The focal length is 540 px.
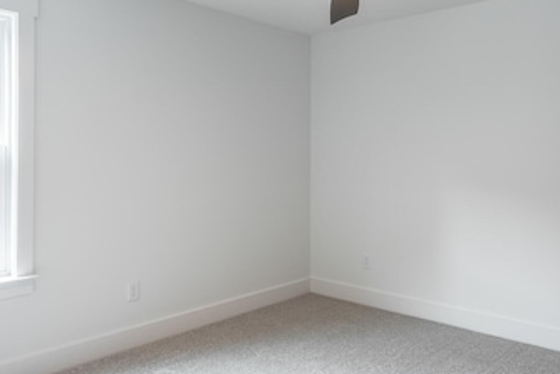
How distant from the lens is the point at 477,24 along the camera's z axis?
3.78m

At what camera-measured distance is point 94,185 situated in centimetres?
336

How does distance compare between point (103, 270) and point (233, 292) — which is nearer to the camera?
point (103, 270)

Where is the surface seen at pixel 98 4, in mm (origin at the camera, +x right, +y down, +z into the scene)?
(-1129, -1140, 3300)

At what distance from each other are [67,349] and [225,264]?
51.7 inches

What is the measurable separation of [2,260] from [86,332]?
679 mm

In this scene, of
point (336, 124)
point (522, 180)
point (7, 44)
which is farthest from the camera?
point (336, 124)

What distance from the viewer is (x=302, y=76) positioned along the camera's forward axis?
4.77 metres

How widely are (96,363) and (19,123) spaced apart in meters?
1.49

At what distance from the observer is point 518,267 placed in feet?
12.2

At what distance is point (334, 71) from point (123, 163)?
6.87 feet

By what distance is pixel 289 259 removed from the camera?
15.7 feet

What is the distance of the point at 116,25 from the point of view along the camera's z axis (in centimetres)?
340

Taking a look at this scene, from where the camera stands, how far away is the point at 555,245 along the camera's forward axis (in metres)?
3.53

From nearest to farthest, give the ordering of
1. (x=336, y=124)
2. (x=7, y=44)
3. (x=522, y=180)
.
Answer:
1. (x=7, y=44)
2. (x=522, y=180)
3. (x=336, y=124)

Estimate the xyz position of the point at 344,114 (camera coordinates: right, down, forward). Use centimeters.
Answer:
(56, -63, 464)

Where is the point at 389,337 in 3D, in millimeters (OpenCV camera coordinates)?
(757, 1030, 3773)

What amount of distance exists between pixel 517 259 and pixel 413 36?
71.6 inches

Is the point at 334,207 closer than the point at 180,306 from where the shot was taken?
No

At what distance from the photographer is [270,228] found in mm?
4580

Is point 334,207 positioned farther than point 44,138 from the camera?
Yes

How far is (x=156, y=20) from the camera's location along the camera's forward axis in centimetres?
362

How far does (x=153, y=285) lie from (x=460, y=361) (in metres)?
2.04
